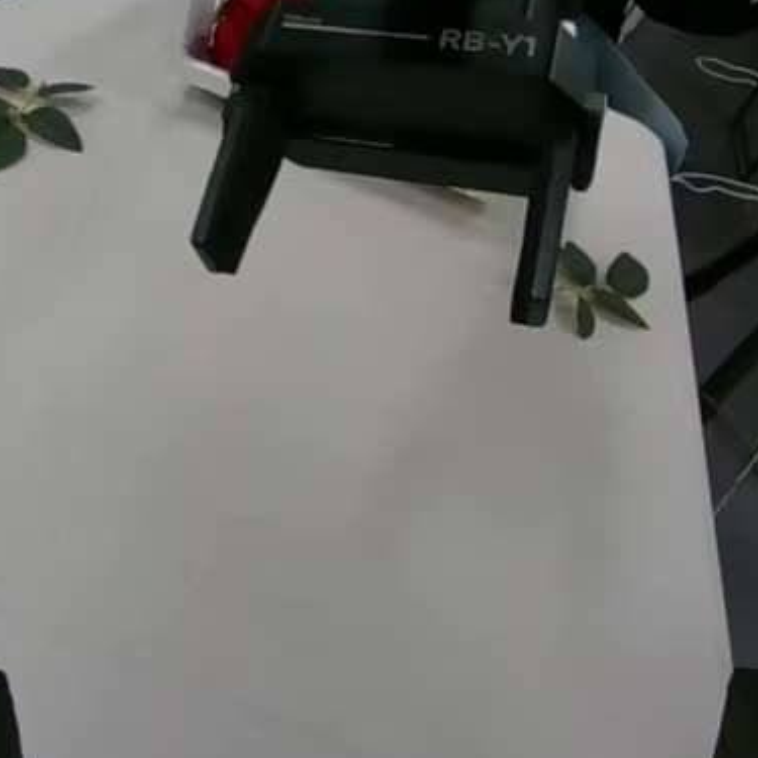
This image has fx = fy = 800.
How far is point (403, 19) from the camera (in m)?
0.246
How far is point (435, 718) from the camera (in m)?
0.388
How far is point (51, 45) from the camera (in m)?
0.737
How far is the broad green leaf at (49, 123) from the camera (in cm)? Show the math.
Physical size ≈ 4.7 cm
Edges: (29, 113), (82, 140)
Size in the image = √((82 − 29)² + (140 − 113)²) = 59 px
Distance from the camera = focal length × physical size / size in the image = 800 × 4.7 / 59 = 63.7 cm
